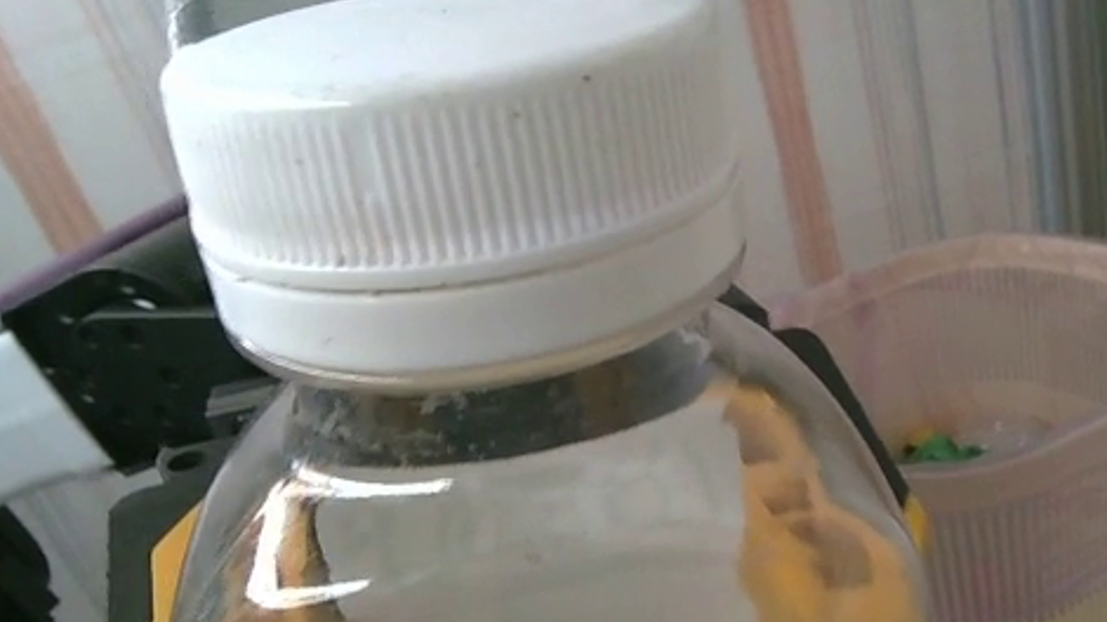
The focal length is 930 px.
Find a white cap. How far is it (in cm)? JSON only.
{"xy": [465, 184], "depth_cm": 6.6}
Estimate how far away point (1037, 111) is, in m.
0.802
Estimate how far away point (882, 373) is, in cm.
64.2
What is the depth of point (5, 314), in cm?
25.6
